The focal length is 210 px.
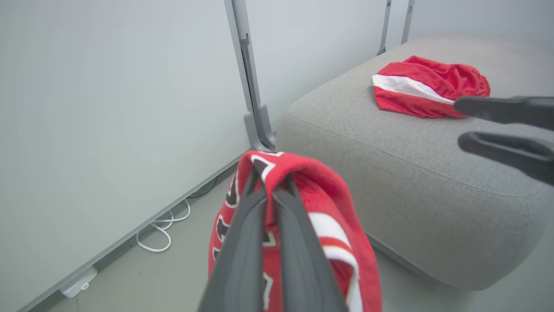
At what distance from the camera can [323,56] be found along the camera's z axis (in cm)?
101.0

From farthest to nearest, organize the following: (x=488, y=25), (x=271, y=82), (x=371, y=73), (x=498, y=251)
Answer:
(x=488, y=25)
(x=271, y=82)
(x=371, y=73)
(x=498, y=251)

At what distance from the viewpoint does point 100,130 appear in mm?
499

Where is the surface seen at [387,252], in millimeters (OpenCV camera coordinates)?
(264, 248, 497)

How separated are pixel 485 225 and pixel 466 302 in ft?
1.003

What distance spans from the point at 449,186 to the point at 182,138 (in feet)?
2.201

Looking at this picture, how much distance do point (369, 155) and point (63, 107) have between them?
65.4 cm

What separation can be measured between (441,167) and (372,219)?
0.182 metres

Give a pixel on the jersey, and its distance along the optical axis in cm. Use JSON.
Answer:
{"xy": [311, 186], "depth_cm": 9.6}

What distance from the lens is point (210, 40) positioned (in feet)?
2.033

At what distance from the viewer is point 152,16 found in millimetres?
496

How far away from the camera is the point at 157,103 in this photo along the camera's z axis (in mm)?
575

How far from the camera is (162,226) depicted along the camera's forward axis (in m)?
0.736

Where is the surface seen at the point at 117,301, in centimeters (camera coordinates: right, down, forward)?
(-44.5, 42.3, 55.4)

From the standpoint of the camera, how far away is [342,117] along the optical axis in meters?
0.484

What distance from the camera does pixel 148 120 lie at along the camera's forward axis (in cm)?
57.2

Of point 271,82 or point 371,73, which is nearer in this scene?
point 371,73

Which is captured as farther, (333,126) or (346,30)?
(346,30)
